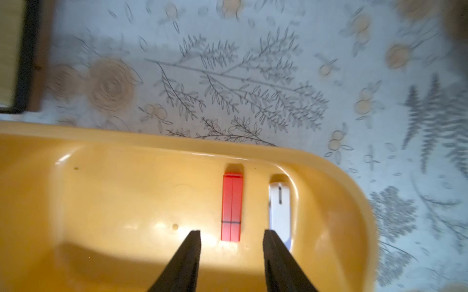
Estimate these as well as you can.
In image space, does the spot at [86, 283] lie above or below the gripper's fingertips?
below

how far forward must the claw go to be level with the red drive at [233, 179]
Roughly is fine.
about 5cm

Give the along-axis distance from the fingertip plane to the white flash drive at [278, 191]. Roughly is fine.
about 4cm

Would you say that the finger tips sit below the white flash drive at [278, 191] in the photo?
yes

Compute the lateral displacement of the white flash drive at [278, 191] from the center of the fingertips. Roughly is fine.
right by 4cm

